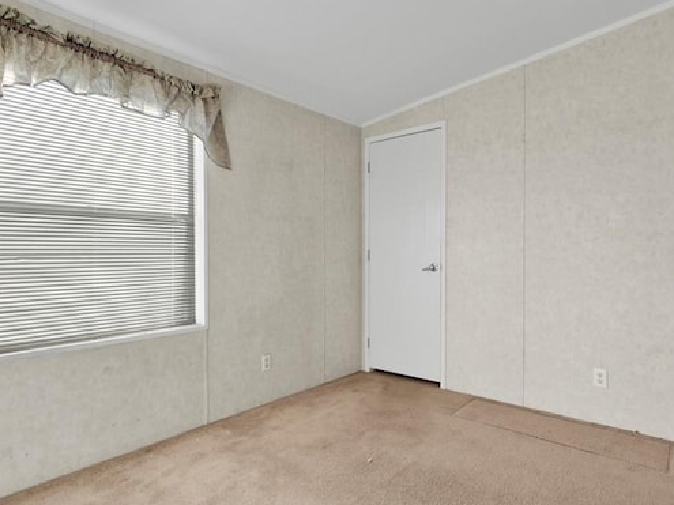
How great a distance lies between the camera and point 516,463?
2.25 m

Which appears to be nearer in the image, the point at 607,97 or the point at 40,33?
the point at 40,33

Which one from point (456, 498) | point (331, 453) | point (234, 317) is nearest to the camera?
point (456, 498)

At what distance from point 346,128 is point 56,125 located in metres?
2.29

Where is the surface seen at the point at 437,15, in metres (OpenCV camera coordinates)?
(0.56, -1.31, 2.42)

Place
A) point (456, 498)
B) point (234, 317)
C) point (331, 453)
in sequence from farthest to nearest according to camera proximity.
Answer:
point (234, 317), point (331, 453), point (456, 498)

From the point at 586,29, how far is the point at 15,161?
3270 millimetres

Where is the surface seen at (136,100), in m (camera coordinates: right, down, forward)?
(-1.08, -0.82, 2.37)

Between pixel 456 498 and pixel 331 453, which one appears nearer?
pixel 456 498

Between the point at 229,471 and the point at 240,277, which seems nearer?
the point at 229,471

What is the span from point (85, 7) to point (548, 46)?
8.97 feet

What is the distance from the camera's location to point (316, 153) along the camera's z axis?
11.6ft

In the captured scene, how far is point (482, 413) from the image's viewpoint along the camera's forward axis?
9.69 ft

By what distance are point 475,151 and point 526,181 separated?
0.46 meters

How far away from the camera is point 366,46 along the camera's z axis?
2.70 metres

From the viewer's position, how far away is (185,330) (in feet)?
8.71

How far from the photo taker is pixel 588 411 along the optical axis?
9.10 ft

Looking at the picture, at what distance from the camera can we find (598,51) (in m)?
2.76

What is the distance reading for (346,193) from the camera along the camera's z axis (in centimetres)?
384

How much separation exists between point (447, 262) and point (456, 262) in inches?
3.1

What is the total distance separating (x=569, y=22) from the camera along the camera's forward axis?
2612 mm

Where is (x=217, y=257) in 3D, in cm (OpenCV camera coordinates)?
(-78, 4, 281)

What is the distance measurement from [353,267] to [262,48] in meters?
1.99
